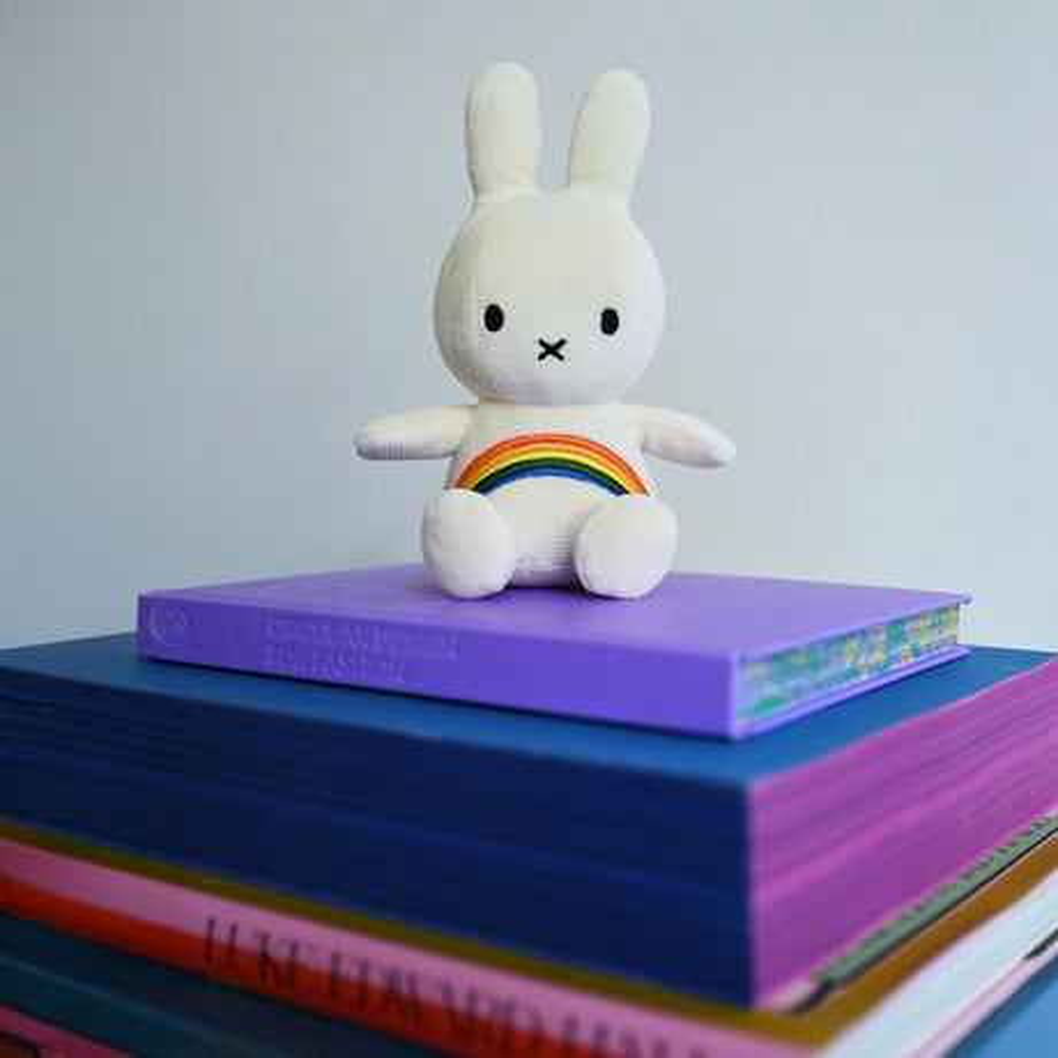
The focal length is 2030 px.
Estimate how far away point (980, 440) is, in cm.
110.4
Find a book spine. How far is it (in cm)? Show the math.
Location: (445, 663)
Edge pixels: (136, 626), (730, 700)
Size in the image = √((730 - 136)² + (700 - 626)²) = 599 px
Actual size ≈ 23.2 cm
Distance = focal length · actual size / size in the image = 2030 · 23.2 / 599 = 78.6 cm
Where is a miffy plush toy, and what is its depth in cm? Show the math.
Location: (550, 362)
Edge pixels: (532, 81), (546, 583)
Size in the image = √((546 - 532)² + (583 - 81)²) = 502 px
Actual size ≈ 21.8 cm
Distance = focal length · actual size / size in the image = 2030 · 21.8 / 502 = 88.2 cm
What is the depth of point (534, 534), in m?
0.875
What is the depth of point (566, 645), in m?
0.753
